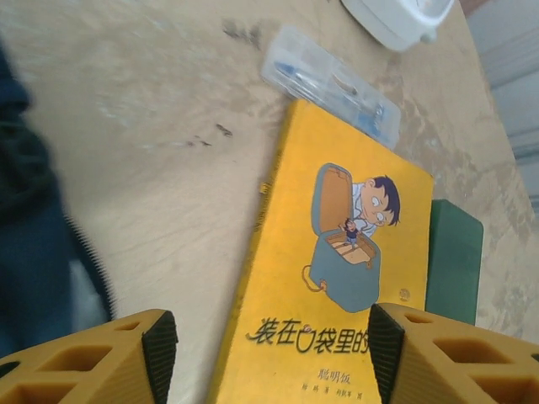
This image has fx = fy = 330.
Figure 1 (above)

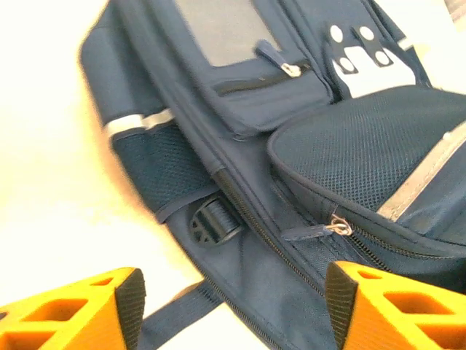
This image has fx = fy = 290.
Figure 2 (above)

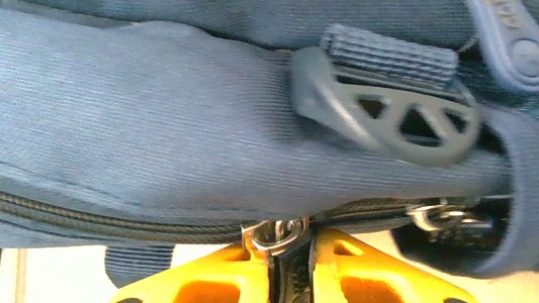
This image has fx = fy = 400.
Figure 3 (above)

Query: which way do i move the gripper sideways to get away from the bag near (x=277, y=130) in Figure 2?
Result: left
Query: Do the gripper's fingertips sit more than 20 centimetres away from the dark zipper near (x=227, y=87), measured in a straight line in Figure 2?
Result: no
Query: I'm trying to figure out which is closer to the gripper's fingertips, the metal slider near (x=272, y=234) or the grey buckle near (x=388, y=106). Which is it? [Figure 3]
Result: the metal slider
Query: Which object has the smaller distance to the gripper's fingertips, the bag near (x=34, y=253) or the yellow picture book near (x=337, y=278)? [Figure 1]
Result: the bag
